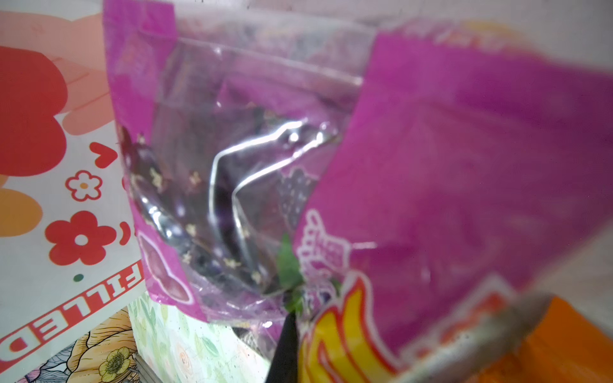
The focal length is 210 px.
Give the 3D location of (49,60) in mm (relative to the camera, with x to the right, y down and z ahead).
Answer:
(-144, -77, 124)

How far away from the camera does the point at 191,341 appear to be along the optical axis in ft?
0.945

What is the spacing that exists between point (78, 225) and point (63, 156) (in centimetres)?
4.3

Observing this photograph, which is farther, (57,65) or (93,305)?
(93,305)

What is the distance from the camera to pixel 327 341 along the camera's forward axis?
0.214 ft

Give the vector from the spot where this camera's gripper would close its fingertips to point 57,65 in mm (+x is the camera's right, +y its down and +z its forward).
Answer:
(-141, -126, 32)

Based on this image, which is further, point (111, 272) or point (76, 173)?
point (111, 272)

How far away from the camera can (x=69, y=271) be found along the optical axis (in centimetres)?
14.7

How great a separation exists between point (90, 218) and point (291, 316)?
16.2 cm

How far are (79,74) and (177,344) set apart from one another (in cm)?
34.1

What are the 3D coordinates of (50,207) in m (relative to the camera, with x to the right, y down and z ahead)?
(-0.158, 0.002, 0.136)

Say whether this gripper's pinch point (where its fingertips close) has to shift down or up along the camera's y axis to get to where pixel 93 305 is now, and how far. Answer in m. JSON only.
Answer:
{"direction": "down", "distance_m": 0.021}

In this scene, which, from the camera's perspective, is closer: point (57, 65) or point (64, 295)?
point (57, 65)

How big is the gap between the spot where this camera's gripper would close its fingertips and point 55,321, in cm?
17.6

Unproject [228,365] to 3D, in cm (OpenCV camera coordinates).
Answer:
(-7.8, 16.4, 23.1)

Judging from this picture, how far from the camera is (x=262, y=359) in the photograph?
0.617 feet

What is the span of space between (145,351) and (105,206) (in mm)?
474

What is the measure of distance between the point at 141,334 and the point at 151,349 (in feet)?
0.194

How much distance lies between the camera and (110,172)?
155mm

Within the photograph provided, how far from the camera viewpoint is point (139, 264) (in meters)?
0.180

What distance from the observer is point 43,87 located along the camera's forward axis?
125 mm

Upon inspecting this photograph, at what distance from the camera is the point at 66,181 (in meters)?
0.139

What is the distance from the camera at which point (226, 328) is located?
220 millimetres
